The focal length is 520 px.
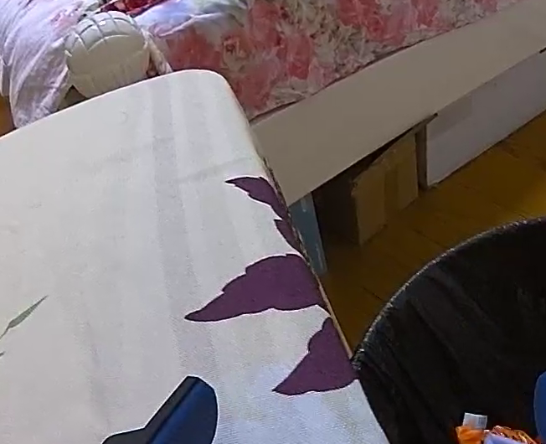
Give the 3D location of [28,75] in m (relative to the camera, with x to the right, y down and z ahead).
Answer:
(-0.318, -0.184, 0.585)

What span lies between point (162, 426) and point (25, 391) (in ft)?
0.353

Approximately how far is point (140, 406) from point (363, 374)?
111 millimetres

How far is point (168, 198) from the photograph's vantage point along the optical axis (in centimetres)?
23.9

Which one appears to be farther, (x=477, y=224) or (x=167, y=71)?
(x=477, y=224)

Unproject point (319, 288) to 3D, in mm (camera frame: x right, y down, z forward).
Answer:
(17, 25, 191)

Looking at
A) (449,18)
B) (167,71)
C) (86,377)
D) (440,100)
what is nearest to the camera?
(86,377)

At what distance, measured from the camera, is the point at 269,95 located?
0.698 meters

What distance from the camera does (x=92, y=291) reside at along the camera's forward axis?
7.94 inches

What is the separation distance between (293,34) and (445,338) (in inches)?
20.75

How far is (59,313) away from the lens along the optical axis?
0.196 meters

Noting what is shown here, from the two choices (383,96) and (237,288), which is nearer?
(237,288)

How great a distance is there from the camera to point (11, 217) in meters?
0.259

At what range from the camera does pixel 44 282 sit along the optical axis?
0.212 metres

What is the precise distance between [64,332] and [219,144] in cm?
12.7

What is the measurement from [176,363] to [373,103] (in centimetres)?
74.2

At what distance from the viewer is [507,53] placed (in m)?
1.016

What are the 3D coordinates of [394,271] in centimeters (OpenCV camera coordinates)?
(23.8, 9.7, 99.5)

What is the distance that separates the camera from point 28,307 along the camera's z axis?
203 millimetres

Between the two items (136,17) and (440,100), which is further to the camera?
(440,100)

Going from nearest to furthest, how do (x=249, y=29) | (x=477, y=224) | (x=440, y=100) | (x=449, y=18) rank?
(x=249, y=29) < (x=449, y=18) < (x=440, y=100) < (x=477, y=224)

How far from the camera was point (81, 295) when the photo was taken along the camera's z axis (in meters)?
0.201

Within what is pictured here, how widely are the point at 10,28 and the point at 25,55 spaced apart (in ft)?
0.949
